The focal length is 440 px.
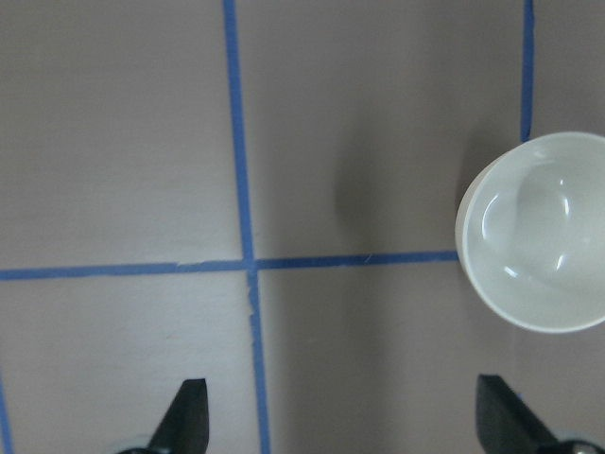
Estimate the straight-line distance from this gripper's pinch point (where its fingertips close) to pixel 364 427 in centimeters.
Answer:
29.1

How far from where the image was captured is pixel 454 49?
1.196 ft

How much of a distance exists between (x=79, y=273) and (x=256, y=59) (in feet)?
0.784

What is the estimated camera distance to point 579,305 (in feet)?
1.168

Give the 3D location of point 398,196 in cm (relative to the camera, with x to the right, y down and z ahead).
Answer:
(8.1, -2.8, 38.2)

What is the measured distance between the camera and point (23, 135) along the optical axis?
0.363m

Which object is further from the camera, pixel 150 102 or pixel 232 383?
pixel 232 383

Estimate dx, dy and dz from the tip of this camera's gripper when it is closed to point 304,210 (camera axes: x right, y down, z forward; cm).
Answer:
(-1.3, -7.3, 22.1)

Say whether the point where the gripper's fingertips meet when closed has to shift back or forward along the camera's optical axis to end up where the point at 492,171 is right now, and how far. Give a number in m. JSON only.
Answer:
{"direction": "forward", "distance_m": 0.151}

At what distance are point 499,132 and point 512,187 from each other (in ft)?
0.162

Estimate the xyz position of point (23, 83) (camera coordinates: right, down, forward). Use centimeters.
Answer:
(-23.0, -11.9, 35.7)

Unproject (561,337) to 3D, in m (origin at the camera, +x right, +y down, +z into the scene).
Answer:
(0.241, 0.102, 0.410)

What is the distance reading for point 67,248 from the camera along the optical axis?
14.91 inches

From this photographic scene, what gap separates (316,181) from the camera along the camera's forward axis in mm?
378

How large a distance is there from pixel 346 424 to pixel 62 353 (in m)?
0.268

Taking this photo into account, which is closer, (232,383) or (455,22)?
(455,22)

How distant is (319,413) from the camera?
1.351 ft

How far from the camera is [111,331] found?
39.2 centimetres

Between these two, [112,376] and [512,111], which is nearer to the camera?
[512,111]

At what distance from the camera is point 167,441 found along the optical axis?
0.111m

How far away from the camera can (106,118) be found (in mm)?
363

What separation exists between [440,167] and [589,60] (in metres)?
0.153

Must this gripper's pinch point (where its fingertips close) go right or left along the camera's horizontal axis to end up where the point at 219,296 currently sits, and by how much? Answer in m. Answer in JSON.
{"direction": "left", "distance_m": 0.088}

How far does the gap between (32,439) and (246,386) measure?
0.678 feet

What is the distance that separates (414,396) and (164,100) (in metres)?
0.347
